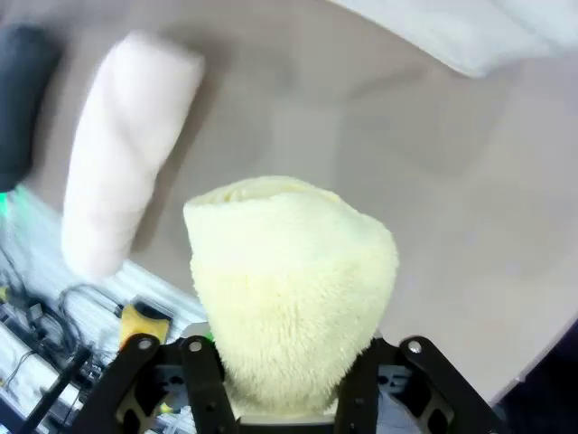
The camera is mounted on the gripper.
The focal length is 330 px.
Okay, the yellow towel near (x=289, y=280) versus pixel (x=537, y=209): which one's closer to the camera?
The yellow towel near (x=289, y=280)

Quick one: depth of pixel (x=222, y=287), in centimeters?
9.3cm

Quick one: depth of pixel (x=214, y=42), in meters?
0.236m

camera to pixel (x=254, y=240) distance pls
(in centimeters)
8.9cm

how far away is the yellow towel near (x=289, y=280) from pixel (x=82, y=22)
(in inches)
13.2in

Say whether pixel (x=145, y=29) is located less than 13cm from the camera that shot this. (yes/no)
No

